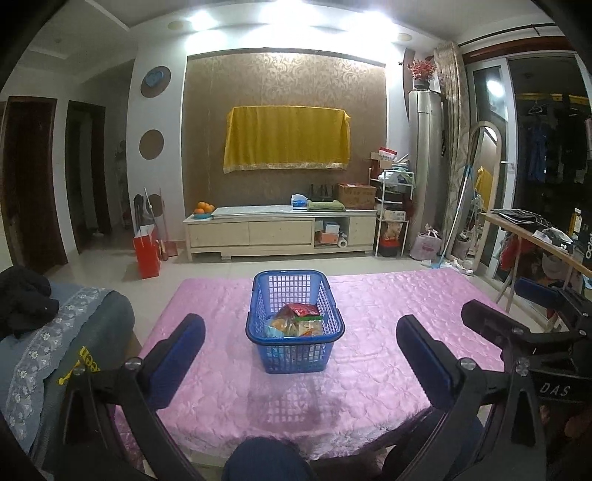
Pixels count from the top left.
<question>How far off is the spot at pixel (x=108, y=246) from whoever took this picture (feet)? Just the number.</question>
<answer>7.0</answer>
<question>How far off is the spot at pixel (x=287, y=320) from whoever took this picture (feet)? Just the number.</question>
<answer>1.7</answer>
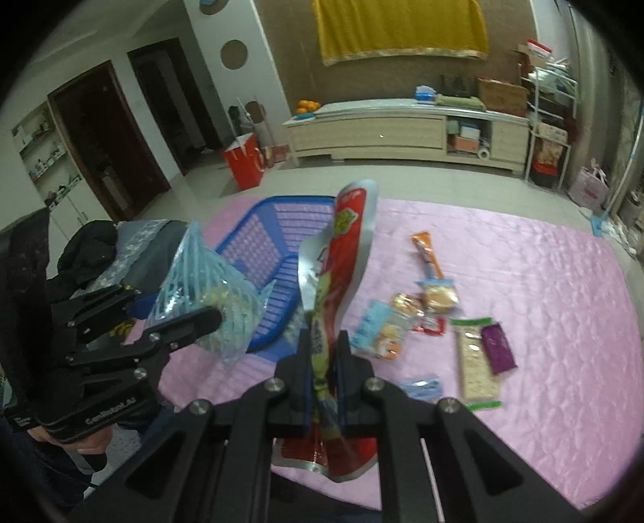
<question>How far off is the spot at pixel (x=270, y=144) from whoever took this picture (feet)? Just the number.</question>
<answer>6.7</answer>
<question>How far off is the spot at pixel (x=531, y=308) from whoever took this picture (feet)? Just the number.</question>
<answer>0.9</answer>
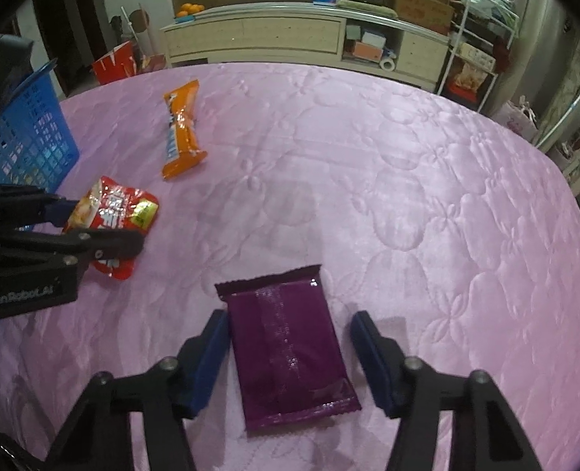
<question>How far off is the spot at pixel (x=269, y=337) from whoever took this picture (feet)? Just the number.</question>
<answer>0.3</answer>
<question>How far off is the spot at pixel (x=370, y=53) from whoever took this picture (feet)? Just the number.</question>
<answer>3.4</answer>
